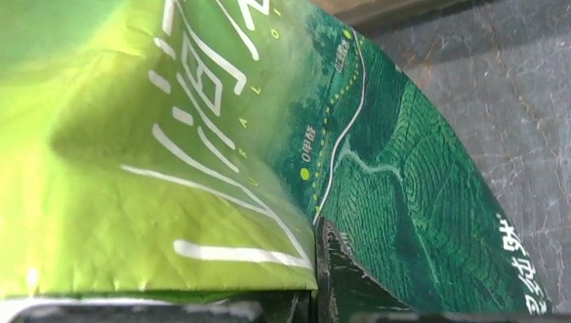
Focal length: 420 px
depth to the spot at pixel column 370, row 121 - 7.0 inches
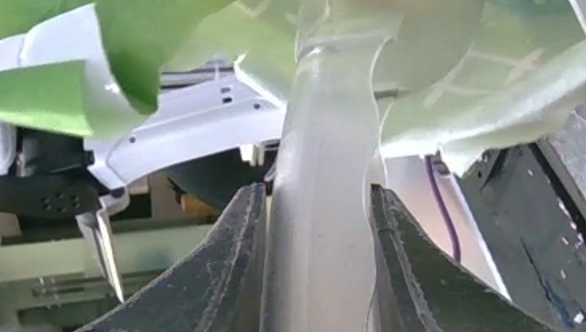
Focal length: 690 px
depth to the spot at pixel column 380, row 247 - 4.3 inches
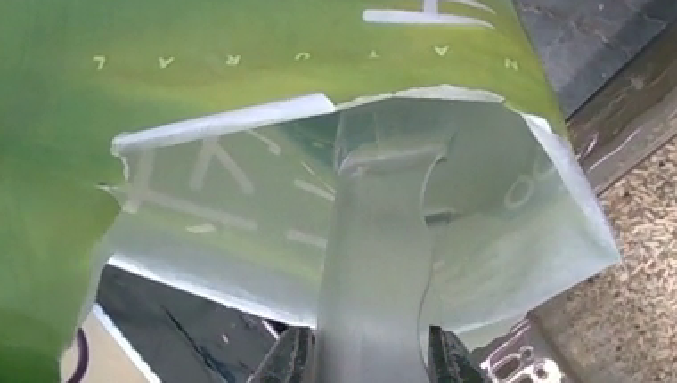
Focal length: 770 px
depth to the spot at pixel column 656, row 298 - 13.8 inches
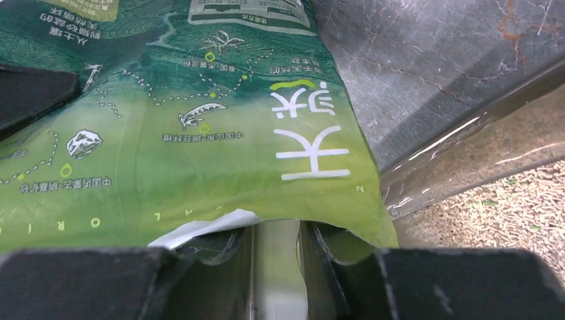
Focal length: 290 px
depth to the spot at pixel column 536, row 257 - 1.3 inches
